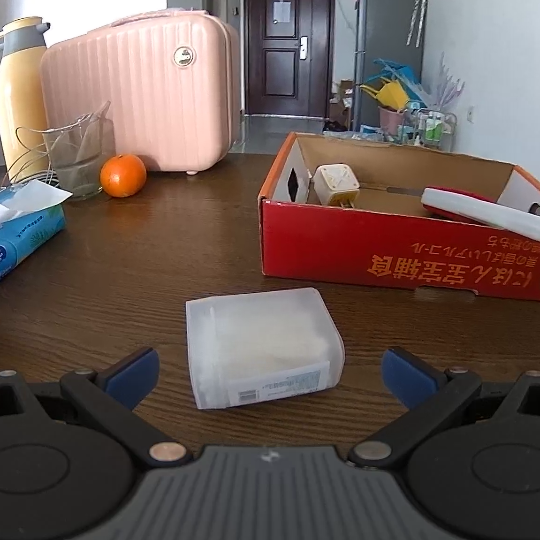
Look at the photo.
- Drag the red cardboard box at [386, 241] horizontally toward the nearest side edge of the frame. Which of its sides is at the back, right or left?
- Left
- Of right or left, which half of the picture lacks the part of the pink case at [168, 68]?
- Right
